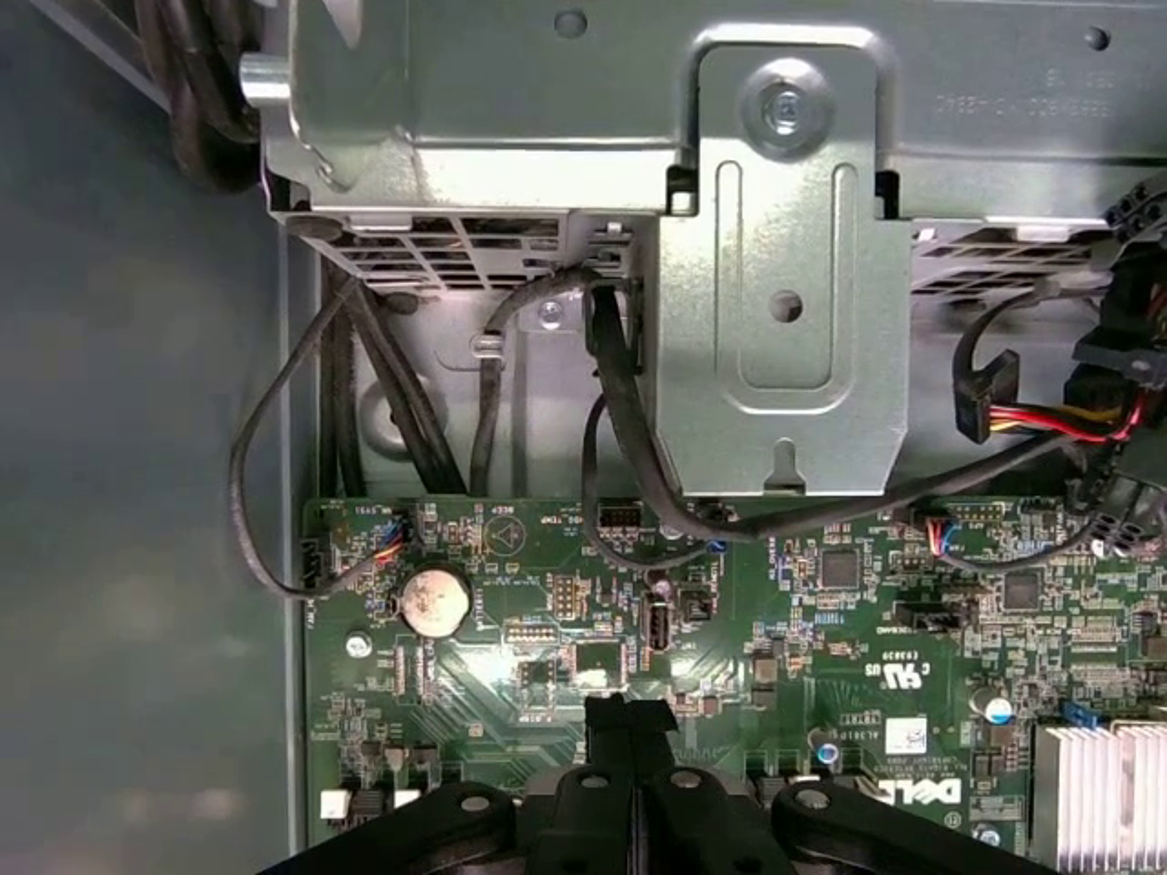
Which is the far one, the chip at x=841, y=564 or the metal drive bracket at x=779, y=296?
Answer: The chip
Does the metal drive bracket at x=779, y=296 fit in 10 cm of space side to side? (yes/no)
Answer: Yes
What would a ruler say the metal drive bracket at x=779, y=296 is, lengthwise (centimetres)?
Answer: 8.2 cm
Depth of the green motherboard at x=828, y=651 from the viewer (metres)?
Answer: 0.223 m
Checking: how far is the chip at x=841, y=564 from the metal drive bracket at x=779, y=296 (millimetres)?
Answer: 115 mm
